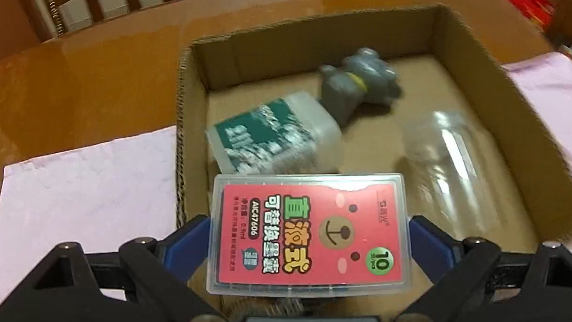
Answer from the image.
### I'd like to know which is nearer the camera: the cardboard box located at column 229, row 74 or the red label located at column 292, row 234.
the red label

